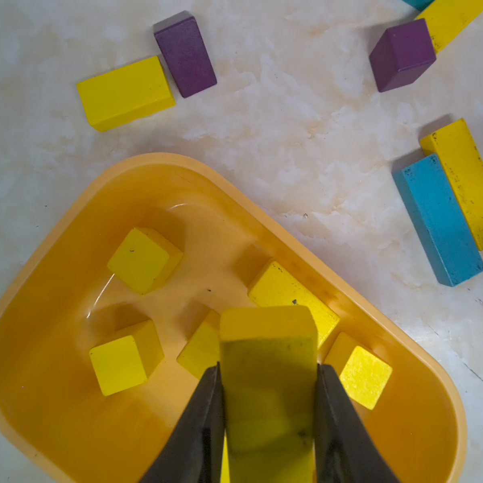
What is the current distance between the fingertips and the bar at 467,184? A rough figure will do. 20 centimetres
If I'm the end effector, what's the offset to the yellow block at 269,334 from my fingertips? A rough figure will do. 0 centimetres to the right, then 3 centimetres up, then 0 centimetres back
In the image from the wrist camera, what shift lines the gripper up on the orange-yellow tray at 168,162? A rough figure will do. 5 centimetres to the left, then 5 centimetres up
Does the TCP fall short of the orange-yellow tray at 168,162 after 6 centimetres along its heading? Yes
